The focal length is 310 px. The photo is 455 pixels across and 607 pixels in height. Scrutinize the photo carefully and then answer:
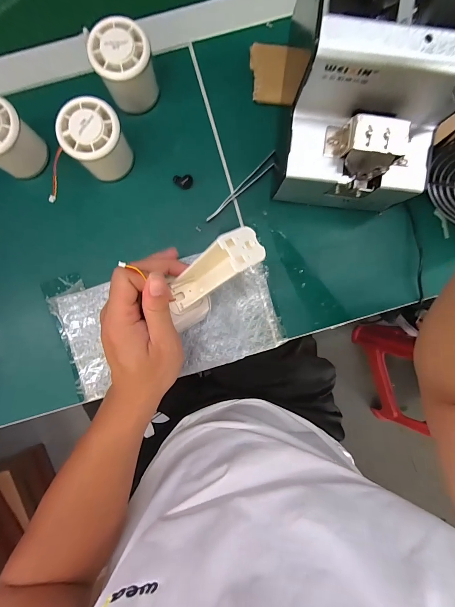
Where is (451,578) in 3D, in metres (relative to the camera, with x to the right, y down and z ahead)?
(0.126, 0.154, 0.171)

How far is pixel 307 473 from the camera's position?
28.9 centimetres

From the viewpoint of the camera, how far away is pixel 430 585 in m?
0.17

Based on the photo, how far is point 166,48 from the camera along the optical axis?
34.1 centimetres

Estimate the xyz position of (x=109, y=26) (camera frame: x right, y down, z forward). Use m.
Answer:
(-0.109, -0.256, 0.283)

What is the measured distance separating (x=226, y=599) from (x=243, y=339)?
8.11 inches

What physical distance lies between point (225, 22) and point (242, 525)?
507mm

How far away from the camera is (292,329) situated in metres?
0.34

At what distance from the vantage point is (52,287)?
1.121 ft

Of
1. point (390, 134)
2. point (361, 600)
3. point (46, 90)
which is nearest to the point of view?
point (361, 600)

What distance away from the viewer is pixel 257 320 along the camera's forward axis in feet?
1.12

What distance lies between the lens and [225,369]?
1.659ft

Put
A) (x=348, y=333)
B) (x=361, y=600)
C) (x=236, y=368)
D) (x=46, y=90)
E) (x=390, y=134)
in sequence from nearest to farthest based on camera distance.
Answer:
(x=361, y=600) < (x=390, y=134) < (x=46, y=90) < (x=236, y=368) < (x=348, y=333)

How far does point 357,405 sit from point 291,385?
2.354ft

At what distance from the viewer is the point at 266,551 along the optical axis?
0.22m

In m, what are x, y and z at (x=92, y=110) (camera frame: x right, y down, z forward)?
(-0.124, -0.177, 0.281)

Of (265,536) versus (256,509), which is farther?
(256,509)

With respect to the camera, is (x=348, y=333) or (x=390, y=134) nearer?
(x=390, y=134)

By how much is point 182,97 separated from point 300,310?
0.893ft

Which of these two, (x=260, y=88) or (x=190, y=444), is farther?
(x=190, y=444)

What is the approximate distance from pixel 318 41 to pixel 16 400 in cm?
49.3

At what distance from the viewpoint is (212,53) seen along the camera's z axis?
1.126 feet

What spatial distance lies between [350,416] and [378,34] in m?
1.09
